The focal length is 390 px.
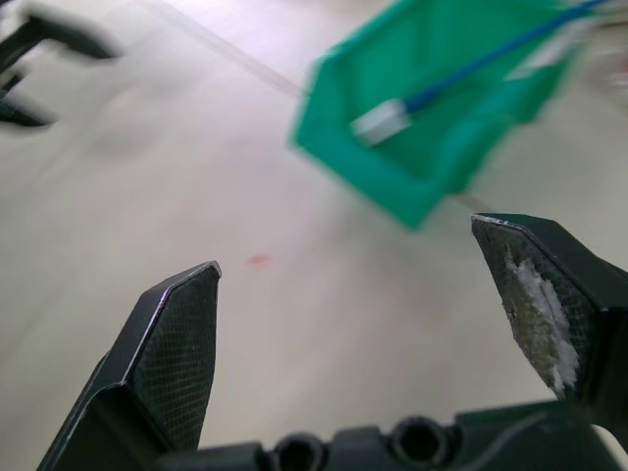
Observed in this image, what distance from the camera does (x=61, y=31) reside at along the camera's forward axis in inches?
12.83

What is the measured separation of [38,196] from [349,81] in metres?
0.259

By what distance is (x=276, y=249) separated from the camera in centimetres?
25.5

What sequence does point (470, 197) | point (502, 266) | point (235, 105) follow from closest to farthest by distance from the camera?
point (502, 266) < point (470, 197) < point (235, 105)

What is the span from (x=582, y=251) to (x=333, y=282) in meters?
0.175

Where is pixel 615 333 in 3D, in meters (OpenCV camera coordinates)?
(0.046, 0.015, 0.058)

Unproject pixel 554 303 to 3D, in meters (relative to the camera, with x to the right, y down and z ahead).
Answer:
(0.044, 0.012, 0.068)

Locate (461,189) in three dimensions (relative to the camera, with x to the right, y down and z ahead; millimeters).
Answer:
(98, -29, 246)

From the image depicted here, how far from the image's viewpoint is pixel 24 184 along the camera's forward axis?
31.4 centimetres

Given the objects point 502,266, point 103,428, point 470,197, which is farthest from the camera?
point 470,197

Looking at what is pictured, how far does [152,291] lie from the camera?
8.0 centimetres

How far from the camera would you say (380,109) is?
0.922ft

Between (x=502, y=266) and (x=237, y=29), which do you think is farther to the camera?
(x=237, y=29)

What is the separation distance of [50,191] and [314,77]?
0.758ft

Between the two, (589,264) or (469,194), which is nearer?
(589,264)

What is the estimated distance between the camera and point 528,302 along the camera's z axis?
3.01 inches

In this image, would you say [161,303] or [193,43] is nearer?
[161,303]

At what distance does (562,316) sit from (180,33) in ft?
1.449

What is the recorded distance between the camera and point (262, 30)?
39.3 centimetres

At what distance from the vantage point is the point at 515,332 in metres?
0.084

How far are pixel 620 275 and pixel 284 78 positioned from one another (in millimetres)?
334

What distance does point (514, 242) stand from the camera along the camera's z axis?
8.0cm

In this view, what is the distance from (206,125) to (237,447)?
0.309 m
